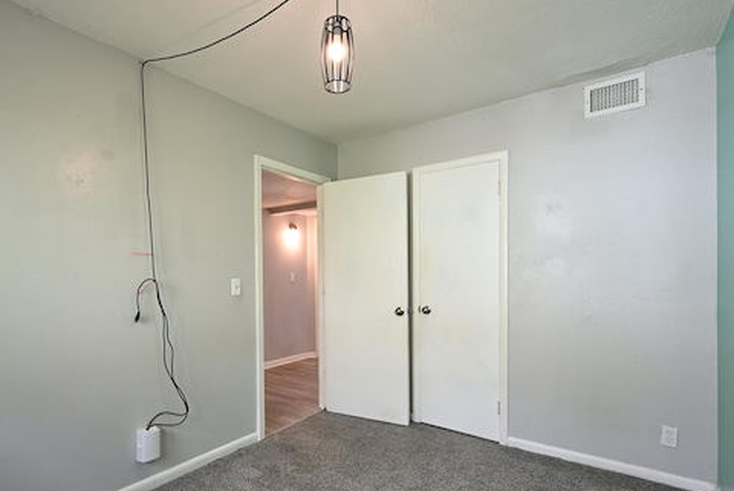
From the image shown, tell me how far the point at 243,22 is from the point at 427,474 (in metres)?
2.66

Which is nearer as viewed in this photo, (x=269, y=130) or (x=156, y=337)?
(x=156, y=337)

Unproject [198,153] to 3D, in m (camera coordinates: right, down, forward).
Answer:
(-1.10, -0.58, 2.49)

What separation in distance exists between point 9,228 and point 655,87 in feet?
11.3

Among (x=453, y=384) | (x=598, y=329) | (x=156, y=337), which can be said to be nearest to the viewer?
(x=156, y=337)

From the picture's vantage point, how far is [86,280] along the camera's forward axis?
1866 mm

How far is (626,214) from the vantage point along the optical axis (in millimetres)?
2512

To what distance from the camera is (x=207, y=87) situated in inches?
101

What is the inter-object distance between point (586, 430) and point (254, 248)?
253 centimetres

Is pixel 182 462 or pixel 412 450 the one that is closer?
pixel 182 462

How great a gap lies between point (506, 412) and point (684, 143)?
1.94m

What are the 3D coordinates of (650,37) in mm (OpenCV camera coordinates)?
(1436, -1048, 2224)

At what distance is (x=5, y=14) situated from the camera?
5.55 feet

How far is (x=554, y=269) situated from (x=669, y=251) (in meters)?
0.59

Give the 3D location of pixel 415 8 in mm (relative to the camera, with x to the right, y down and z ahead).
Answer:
(206, -1065, 1900)

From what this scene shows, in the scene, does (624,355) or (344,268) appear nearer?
(624,355)

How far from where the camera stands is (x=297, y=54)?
222 cm

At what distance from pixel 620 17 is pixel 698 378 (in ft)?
6.30

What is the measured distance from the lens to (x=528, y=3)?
1915mm

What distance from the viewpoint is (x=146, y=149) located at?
2195 millimetres

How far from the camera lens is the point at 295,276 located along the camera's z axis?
583 cm

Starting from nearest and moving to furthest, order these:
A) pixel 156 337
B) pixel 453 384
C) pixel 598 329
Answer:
pixel 156 337 < pixel 598 329 < pixel 453 384

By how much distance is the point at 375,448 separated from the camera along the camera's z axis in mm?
2634
